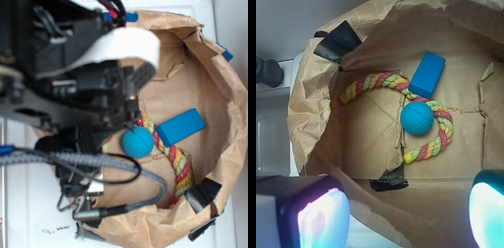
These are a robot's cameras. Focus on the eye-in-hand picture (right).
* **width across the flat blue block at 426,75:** 3 centimeters
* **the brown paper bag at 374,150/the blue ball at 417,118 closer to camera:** the blue ball
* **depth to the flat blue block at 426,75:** 21 centimeters
